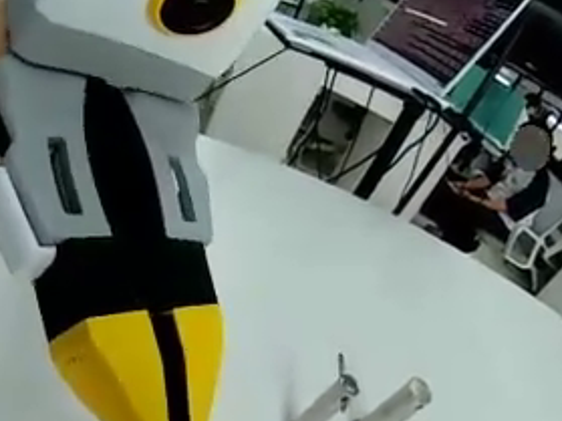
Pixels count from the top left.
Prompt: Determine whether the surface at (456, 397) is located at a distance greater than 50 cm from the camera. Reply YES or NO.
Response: NO.

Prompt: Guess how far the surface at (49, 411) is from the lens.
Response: Roughly 17.7 cm.

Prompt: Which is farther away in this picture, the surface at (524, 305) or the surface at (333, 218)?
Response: The surface at (524, 305).

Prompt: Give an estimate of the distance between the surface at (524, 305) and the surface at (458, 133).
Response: Roughly 123.8 cm.

